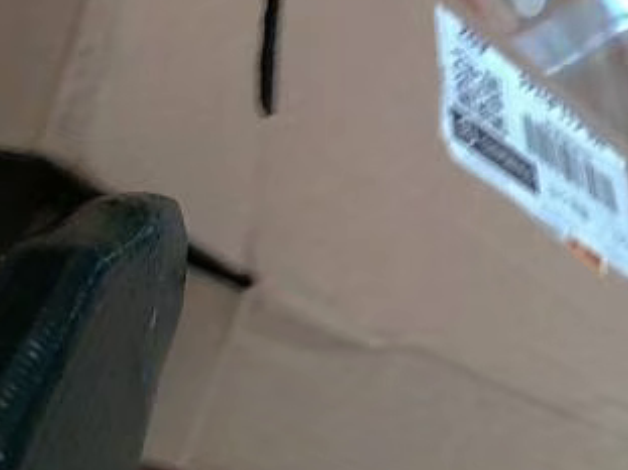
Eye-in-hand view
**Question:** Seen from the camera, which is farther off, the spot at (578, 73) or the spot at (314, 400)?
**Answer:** the spot at (578, 73)

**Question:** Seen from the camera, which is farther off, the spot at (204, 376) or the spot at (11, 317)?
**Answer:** the spot at (204, 376)

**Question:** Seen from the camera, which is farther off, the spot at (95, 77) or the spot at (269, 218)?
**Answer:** the spot at (269, 218)

